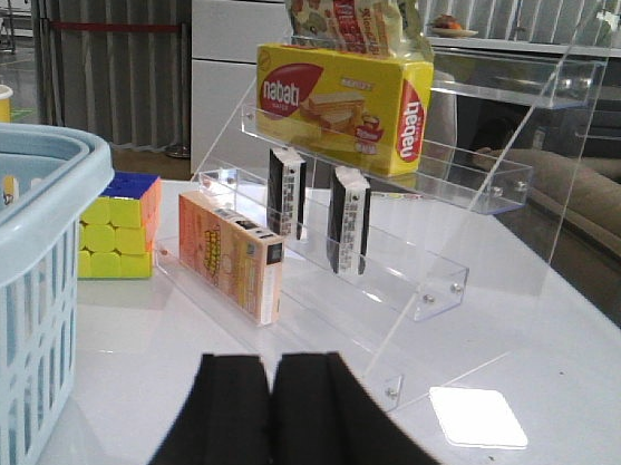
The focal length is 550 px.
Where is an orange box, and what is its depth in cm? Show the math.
Position in the image: (349, 107)
Edge pixels: (334, 157), (346, 52)
Apparent span = sqrt((346 - 334)^2 + (157 - 52)^2) = 106 px
True span: about 9.1 cm
Depth = focal length * true span / apparent span = 550 * 9.1 / 106 = 47.2 cm
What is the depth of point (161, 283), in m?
0.57
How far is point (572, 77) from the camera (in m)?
0.39
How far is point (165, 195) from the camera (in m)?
0.83
